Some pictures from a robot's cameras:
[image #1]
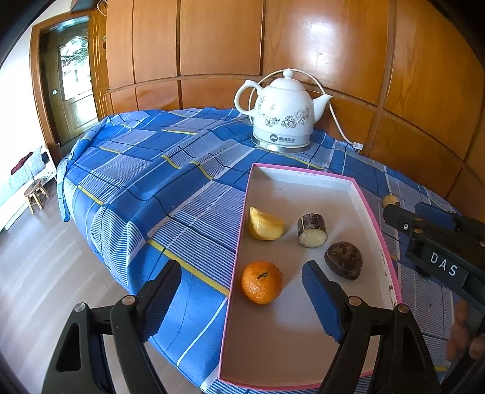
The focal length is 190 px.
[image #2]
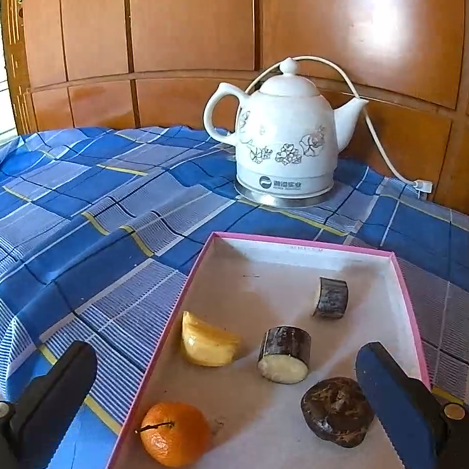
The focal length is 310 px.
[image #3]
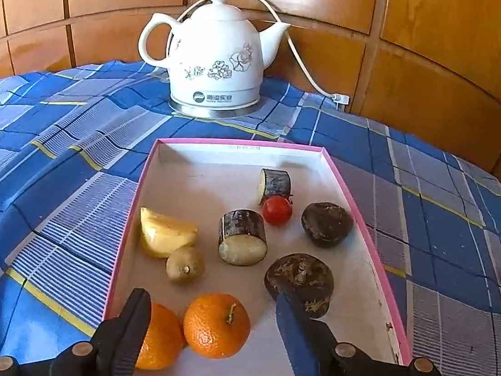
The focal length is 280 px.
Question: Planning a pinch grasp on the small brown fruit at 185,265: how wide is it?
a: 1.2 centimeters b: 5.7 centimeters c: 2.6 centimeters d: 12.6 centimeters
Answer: c

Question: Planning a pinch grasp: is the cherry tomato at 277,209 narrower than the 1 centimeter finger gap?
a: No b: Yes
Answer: a

